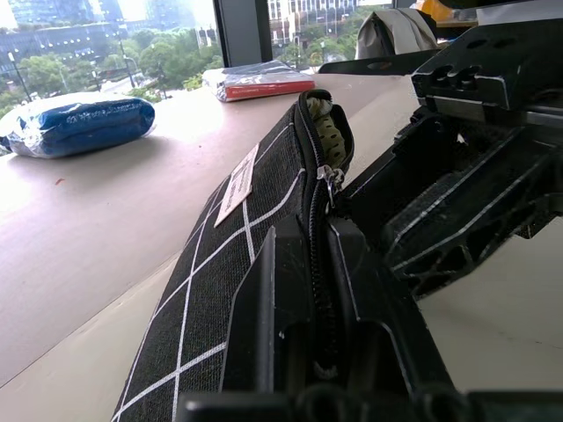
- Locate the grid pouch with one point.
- (254,221)
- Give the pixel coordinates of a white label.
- (238,185)
